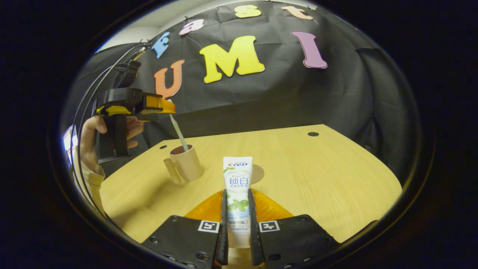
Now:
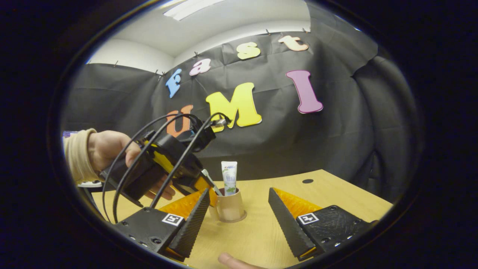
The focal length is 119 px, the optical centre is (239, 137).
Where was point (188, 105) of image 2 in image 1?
[179, 60]
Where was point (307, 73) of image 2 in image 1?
[313, 36]
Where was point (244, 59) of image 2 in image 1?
[242, 17]
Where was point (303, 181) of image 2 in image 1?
[308, 134]
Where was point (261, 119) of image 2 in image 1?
[264, 68]
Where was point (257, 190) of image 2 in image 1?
[263, 140]
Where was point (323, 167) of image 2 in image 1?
[325, 122]
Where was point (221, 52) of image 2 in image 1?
[216, 12]
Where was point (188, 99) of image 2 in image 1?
[178, 55]
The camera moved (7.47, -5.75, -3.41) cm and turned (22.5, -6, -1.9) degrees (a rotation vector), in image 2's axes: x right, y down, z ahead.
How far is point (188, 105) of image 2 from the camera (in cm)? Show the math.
Match in image 1: (179, 60)
Lens distortion: too large to triangulate
Depth by eye ≈ 87.6 cm
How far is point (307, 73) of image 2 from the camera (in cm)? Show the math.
Match in image 1: (313, 36)
Lens distortion: too large to triangulate
Depth by eye ≈ 51.3 cm
